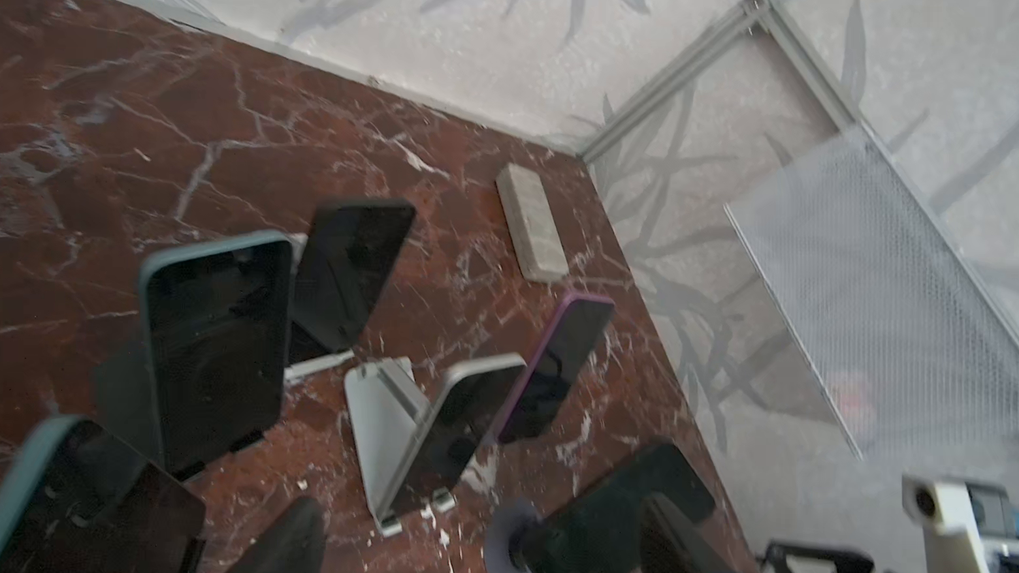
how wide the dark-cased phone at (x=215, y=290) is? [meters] 0.070
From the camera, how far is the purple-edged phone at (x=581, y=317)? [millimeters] 366
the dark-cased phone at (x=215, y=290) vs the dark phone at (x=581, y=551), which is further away dark phone
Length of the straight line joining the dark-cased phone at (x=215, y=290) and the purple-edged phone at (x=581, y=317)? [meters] 0.263
